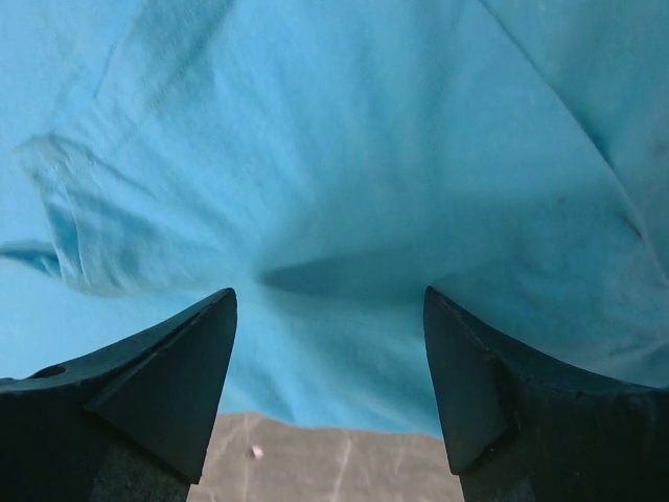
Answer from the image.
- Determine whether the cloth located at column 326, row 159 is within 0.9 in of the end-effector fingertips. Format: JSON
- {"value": false}
